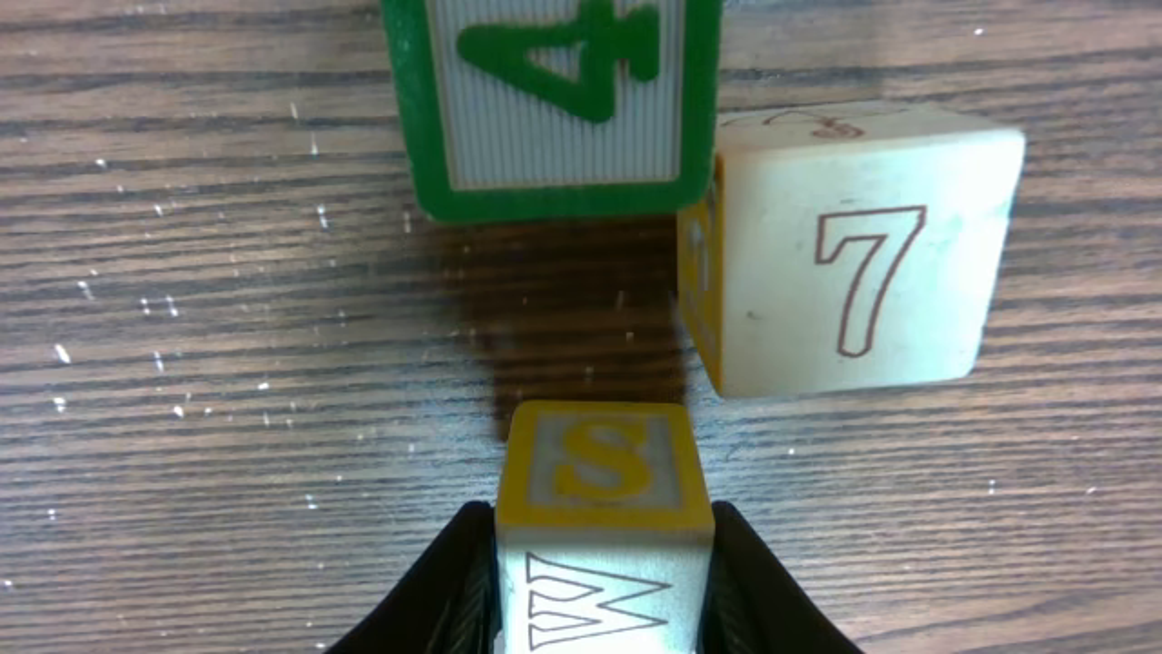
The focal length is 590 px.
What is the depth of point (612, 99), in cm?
5.4
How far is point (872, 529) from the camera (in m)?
0.120
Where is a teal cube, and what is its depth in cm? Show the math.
Location: (554, 89)
Edge pixels: (400, 112), (714, 112)
Apparent span = 714 - 400 = 314 px
Real span ≈ 2.9 cm
Distance = focal length · real span / apparent span = 590 · 2.9 / 314 = 5.4 cm
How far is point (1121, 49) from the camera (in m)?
0.082
